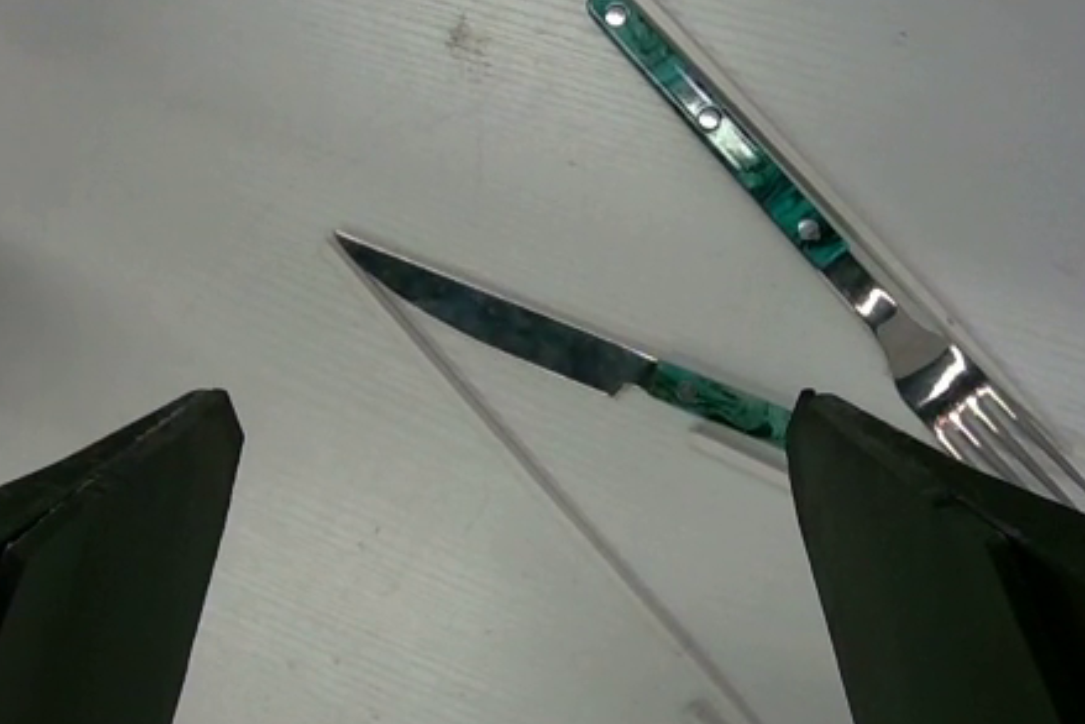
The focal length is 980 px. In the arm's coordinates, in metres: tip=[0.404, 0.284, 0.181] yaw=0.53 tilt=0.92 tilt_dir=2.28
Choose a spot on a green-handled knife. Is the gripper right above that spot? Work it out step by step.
Green-handled knife: at (544, 342)
Where the gripper would land: (638, 362)
Offset right in the image ≈ -0.031 m
Offset up in the image ≈ 0.007 m
Image right, in the arm's axes = (cos(yaw), sin(yaw)) = (cos(0.53), sin(0.53)) = (0.863, 0.506)
Image up, in the arm's axes = (-sin(yaw), cos(yaw)) = (-0.506, 0.863)
Move = offset right × image right + offset up × image up = -0.031 × (0.863, 0.506) + 0.007 × (-0.506, 0.863) = (-0.030, -0.010) m
Target = tip + move = (0.404, 0.284) + (-0.030, -0.010) = (0.374, 0.274) m
Length of the move = √((-0.030)² + (-0.010)²) = 0.032 m
Lined up (within 0.02 m)? 0.032 ≥ 0.02, so no
